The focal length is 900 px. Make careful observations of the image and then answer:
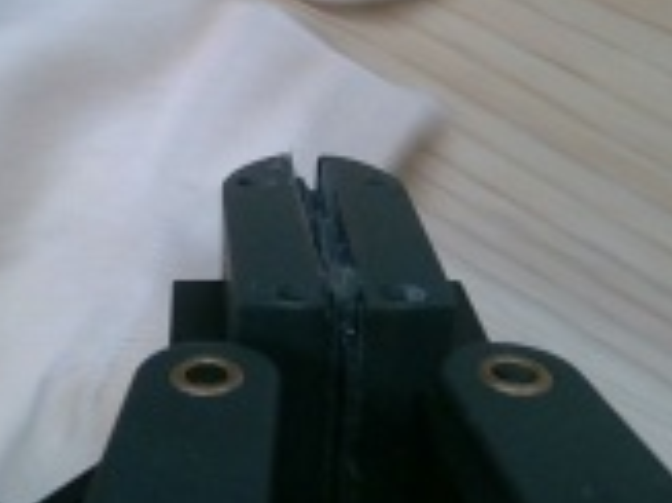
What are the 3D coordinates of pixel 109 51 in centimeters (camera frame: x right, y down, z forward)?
(-4.1, -3.6, 15.8)

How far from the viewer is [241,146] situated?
5.93 inches

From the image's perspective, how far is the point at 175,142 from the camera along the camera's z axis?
0.502 ft

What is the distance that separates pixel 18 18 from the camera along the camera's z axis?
0.16m

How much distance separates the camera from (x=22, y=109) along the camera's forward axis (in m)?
0.15

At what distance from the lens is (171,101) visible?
15.8 centimetres

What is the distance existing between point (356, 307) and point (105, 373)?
0.204ft

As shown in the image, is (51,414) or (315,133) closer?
(51,414)

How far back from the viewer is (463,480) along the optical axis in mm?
69

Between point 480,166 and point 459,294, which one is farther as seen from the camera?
point 480,166

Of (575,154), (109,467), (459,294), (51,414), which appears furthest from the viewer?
(575,154)

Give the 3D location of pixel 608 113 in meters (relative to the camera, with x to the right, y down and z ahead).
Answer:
(0.044, -0.023, 0.151)

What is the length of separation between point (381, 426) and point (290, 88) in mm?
91

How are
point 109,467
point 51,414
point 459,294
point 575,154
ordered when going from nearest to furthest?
point 109,467 < point 459,294 < point 51,414 < point 575,154

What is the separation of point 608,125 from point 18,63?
102mm

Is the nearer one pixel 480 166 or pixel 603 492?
pixel 603 492

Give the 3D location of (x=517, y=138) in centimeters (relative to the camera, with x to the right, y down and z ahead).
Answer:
(2.9, -1.9, 15.1)

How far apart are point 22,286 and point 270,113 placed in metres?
0.05

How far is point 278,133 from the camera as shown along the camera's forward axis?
15.1 centimetres

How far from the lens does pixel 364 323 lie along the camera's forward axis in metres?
0.08

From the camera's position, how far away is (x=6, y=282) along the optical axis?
14.4 centimetres
